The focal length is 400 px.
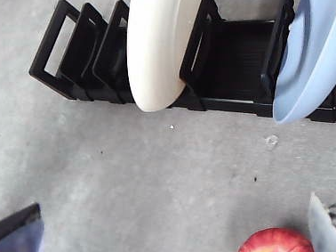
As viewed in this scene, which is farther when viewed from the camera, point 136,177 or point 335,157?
point 136,177

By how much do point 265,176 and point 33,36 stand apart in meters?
0.495

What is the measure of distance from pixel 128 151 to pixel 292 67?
0.734 ft

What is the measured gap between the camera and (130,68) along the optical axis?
0.354 m

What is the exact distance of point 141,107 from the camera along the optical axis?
400 millimetres

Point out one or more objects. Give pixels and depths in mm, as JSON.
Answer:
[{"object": "rack", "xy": [79, 50], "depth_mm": 551}]

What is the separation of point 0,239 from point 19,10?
0.745 m

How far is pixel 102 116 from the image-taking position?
21.88 inches

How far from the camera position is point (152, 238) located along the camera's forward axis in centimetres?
44.4

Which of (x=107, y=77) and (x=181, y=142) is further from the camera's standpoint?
(x=107, y=77)

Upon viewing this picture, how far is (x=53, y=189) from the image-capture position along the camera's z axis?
1.795ft

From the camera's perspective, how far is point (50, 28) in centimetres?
56.0

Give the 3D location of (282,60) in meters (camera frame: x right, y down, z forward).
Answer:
(0.121, -0.070, 0.425)

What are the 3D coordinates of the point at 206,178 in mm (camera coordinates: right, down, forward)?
(43, 58, 441)

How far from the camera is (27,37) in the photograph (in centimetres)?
71.7

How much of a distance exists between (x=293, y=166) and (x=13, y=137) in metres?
0.435

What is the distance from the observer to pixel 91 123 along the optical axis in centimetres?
56.2

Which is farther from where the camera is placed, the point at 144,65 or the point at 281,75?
the point at 281,75
